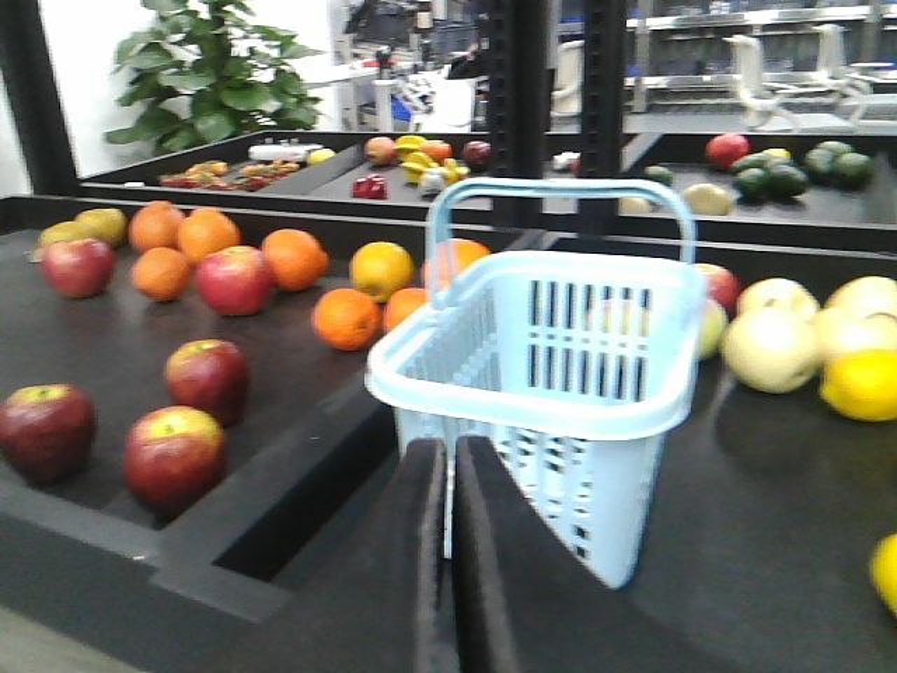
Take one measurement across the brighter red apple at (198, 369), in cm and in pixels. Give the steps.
Real size: about 7.9 cm
Edges: (171, 356), (248, 394)
Apparent size = sqrt((248 - 171)^2 + (394 - 356)^2) = 86 px
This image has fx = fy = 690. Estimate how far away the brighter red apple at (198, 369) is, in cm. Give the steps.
Depth = focal length * real size / apparent size = 690 * 7.9 / 86 = 63.4 cm
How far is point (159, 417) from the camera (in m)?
0.54
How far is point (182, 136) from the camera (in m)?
2.90
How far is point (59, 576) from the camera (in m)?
0.45
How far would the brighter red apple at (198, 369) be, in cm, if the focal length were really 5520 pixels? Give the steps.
Depth = focal length * real size / apparent size = 5520 * 7.9 / 86 = 507.1 cm
